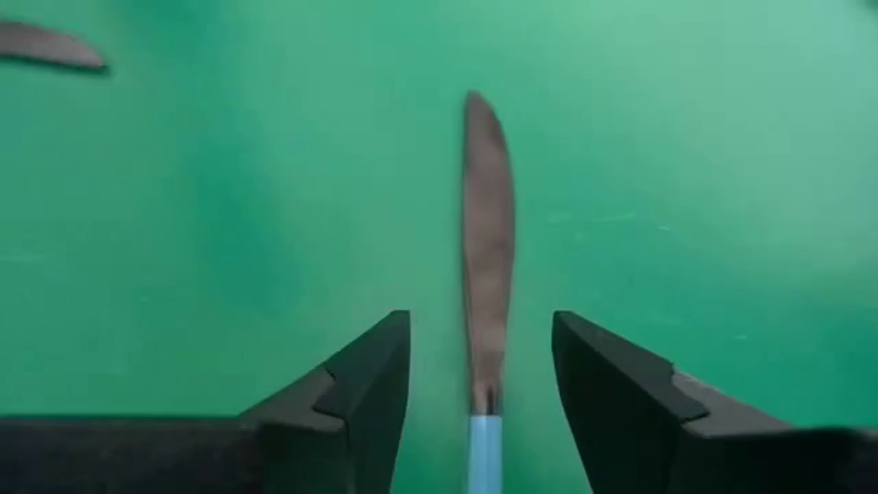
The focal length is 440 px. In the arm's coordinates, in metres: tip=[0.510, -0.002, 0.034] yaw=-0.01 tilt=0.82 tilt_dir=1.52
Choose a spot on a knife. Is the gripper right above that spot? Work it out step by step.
Knife: at (489, 207)
Spot straight below the gripper: (469, 359)
Offset right in the picture ≈ 0.008 m
Offset up in the picture ≈ 0.057 m
Picture right, in the arm's axes = (cos(yaw), sin(yaw)) = (cos(-0.01), sin(-0.01)) = (1.000, -0.010)
Picture up, in the arm's axes = (-sin(yaw), cos(yaw)) = (0.010, 1.000)
Move = offset right · picture right + offset up · picture up = 0.008 · (1.000, -0.010) + 0.057 · (0.010, 1.000) = (0.009, 0.057) m
New position = tip + move = (0.510, -0.002) + (0.009, 0.057) = (0.519, 0.055) m
Length of the move = √(0.009² + 0.057²) = 0.058 m
Lined up (within 0.02 m)? 0.058 ≥ 0.02, so no
